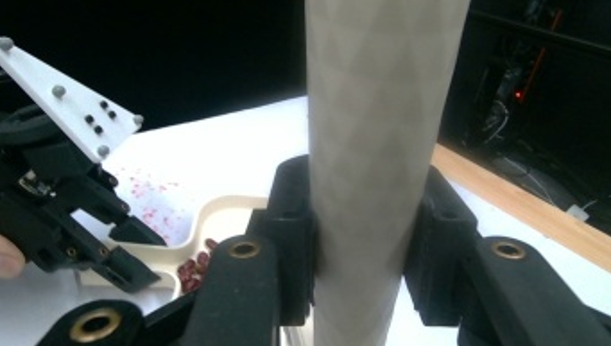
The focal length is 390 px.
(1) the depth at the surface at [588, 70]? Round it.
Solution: ~150 centimeters.
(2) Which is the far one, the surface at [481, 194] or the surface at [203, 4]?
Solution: The surface at [203, 4].
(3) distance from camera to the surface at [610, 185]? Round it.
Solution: ~147 centimeters.
